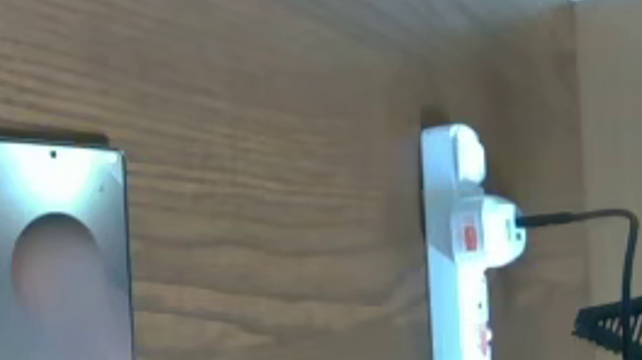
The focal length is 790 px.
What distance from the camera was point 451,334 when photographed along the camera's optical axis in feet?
1.935

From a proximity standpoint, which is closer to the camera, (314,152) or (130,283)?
(130,283)

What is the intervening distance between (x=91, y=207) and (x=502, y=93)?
531 mm

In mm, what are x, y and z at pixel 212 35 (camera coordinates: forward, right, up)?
(412, -57, 75)

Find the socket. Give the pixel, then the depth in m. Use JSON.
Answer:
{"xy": [455, 263], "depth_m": 0.583}

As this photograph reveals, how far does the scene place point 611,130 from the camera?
97.5cm

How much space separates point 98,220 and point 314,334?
0.189 m

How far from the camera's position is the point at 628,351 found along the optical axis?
1.854 ft

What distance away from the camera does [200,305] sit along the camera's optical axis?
0.382 meters

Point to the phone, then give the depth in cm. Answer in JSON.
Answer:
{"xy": [57, 349], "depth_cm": 29.3}

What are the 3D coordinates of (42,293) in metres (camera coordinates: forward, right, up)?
(0.290, -0.107, -0.043)

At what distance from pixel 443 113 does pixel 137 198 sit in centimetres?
35.4

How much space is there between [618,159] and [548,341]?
0.257 m

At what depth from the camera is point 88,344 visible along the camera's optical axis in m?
0.307

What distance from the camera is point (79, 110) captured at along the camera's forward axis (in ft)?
1.079

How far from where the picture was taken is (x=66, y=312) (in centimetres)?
29.9

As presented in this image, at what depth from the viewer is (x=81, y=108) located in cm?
33.0

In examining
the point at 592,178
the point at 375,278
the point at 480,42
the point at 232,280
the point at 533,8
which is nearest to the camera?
the point at 232,280

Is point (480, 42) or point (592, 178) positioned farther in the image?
point (592, 178)
